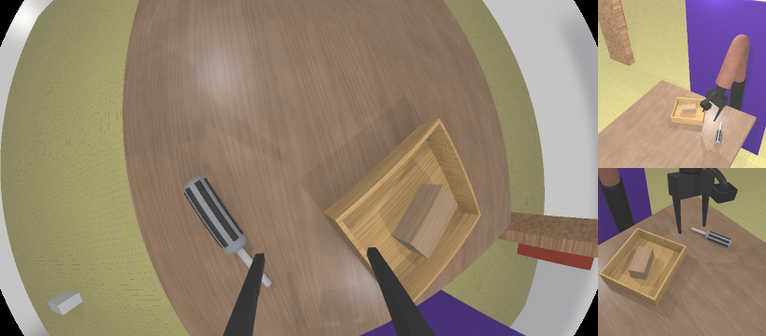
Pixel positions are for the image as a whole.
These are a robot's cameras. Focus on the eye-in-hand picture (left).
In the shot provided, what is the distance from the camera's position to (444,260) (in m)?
0.192

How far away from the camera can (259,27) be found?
0.682ft

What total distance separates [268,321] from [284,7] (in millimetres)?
410

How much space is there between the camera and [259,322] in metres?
0.190

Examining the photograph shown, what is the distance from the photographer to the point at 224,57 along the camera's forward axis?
0.200 m

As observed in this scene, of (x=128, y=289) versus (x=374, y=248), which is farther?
(x=128, y=289)

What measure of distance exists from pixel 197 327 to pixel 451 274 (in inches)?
15.44

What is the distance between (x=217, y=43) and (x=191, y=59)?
0.038m

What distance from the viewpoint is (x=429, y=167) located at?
0.228 metres

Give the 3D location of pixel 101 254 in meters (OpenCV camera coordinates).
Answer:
(-1.369, 0.599, 0.808)

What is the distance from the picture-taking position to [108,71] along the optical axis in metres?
0.870

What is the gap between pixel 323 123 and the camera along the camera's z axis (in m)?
0.212

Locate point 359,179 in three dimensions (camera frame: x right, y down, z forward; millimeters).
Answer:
(67, 13, 215)

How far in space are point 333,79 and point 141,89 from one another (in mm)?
241

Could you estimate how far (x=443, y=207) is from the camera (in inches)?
7.28

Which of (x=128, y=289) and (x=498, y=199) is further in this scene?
(x=128, y=289)
